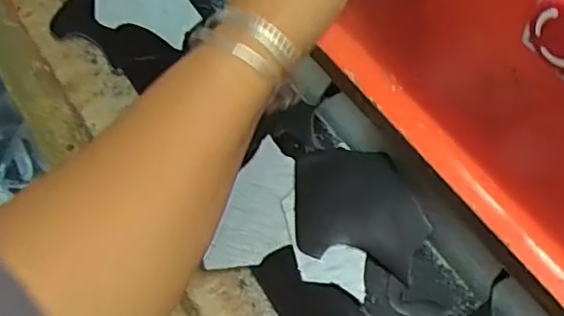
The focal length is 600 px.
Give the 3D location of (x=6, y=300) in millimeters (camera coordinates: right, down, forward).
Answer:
(-105, 55, 231)

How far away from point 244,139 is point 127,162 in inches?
2.93

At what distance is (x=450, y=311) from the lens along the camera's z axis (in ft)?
1.536

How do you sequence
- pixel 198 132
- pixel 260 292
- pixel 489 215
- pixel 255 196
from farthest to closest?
pixel 255 196 > pixel 260 292 > pixel 489 215 > pixel 198 132

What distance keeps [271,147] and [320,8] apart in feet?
0.797

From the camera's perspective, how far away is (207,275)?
0.464m

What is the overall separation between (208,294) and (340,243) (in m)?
0.115

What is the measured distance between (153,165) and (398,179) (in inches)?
11.27

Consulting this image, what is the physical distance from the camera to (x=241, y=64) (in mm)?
311

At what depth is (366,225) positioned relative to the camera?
0.499 metres

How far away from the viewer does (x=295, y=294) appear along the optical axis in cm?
46.6

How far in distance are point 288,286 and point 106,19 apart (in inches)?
13.14

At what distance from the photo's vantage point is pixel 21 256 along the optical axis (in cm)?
24.3

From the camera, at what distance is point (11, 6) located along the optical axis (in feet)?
1.969

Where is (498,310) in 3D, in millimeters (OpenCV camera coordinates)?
(163, 115, 454)

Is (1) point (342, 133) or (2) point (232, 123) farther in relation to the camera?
(1) point (342, 133)

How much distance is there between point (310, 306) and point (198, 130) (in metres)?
0.226

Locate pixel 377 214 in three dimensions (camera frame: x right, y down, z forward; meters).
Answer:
(0.079, 0.047, 0.501)

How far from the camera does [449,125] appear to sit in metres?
0.457

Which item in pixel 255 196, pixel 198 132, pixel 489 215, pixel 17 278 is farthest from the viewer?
pixel 255 196

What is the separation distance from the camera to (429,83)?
0.461m

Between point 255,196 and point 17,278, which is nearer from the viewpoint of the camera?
point 17,278

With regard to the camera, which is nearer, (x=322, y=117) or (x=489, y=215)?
(x=489, y=215)
